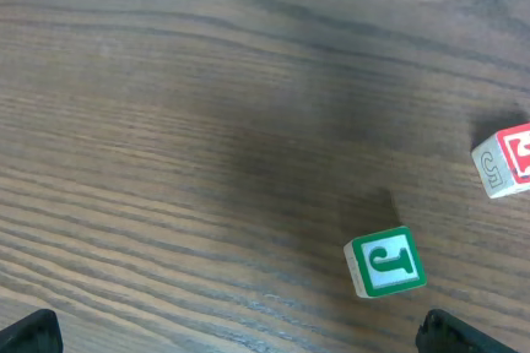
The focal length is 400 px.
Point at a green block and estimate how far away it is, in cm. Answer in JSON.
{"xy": [382, 254], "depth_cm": 19.7}
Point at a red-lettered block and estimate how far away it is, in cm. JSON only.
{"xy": [523, 159], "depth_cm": 19.9}
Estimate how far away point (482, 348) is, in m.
0.071
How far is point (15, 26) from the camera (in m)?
0.297
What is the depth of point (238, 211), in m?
0.242
